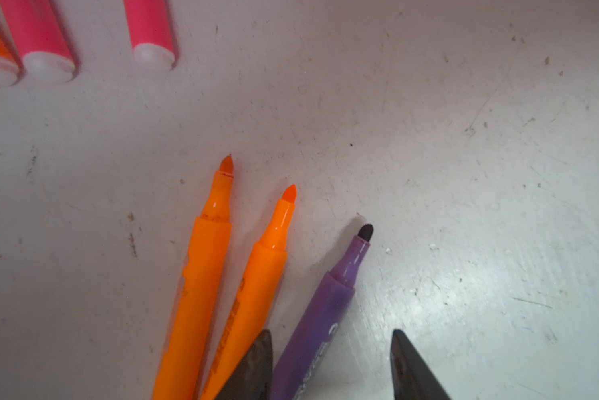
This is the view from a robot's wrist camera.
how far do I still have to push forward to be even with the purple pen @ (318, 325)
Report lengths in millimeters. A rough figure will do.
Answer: About 12mm
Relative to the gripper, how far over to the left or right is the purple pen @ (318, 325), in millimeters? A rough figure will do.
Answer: Left by 5mm
